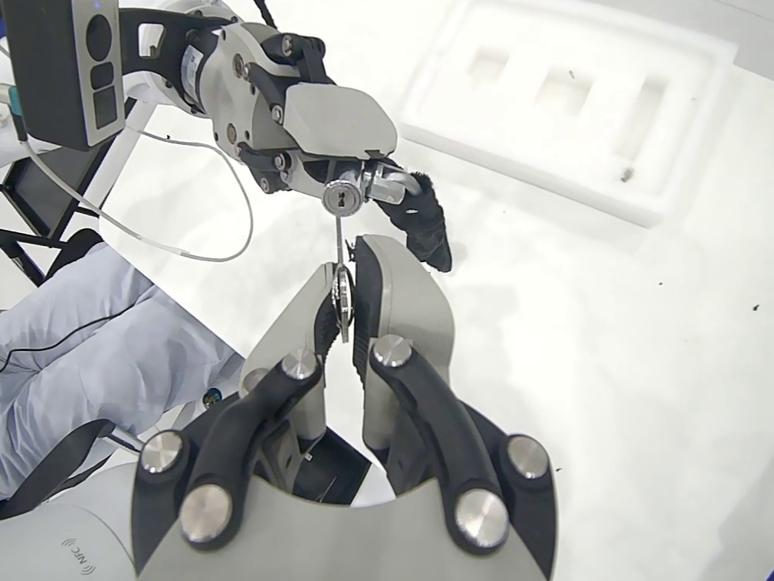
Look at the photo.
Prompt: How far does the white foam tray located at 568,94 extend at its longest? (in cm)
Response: 32 centimeters.

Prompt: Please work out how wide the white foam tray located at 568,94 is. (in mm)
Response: 218 millimeters.

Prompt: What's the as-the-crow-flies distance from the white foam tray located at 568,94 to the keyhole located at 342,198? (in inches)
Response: 15 inches.

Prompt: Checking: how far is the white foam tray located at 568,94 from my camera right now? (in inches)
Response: 16 inches.

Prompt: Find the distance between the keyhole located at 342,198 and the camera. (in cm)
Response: 16 centimeters.

